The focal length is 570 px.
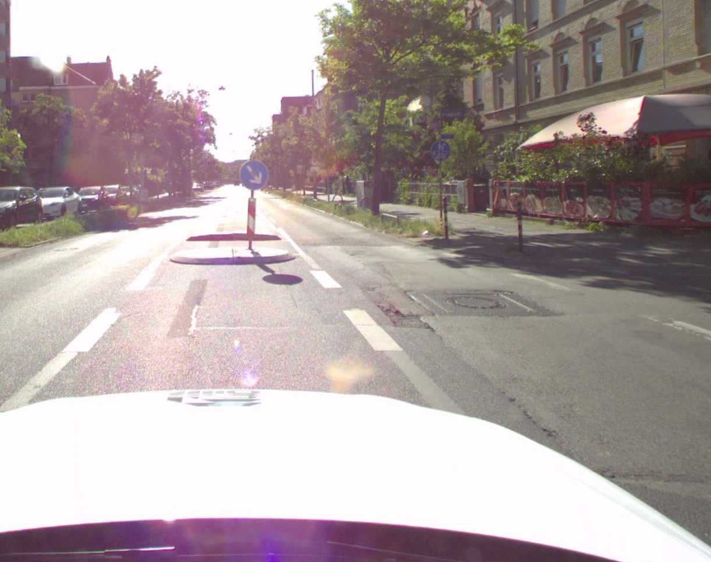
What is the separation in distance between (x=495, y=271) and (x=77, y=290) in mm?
6621

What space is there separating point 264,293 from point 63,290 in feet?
9.57

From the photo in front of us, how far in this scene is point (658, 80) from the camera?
23262mm

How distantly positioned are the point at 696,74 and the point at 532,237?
419 inches

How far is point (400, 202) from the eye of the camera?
34.1 metres

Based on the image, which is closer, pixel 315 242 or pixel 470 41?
pixel 315 242

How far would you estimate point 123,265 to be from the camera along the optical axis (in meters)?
9.98

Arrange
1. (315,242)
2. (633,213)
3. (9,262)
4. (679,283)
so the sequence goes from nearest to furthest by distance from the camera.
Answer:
(679,283) < (9,262) < (315,242) < (633,213)

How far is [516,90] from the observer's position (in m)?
32.8

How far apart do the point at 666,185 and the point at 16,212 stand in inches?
776

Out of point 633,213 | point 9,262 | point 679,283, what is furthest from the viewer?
point 633,213

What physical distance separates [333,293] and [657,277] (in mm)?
5047

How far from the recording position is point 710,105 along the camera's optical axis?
18.1m

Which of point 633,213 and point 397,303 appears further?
point 633,213

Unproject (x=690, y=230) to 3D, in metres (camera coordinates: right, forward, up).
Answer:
(7.51, 15.87, 1.35)

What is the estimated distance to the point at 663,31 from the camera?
2268 cm

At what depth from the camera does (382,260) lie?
37.1 feet

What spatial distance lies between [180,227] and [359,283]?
12330 millimetres

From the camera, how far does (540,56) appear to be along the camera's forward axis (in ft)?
101

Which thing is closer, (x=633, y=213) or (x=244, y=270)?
(x=244, y=270)

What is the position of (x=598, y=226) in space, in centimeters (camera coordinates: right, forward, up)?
(598, 1692, 156)

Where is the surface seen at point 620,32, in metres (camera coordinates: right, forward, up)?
(10.18, 24.72, 9.86)

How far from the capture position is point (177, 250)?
1252 cm
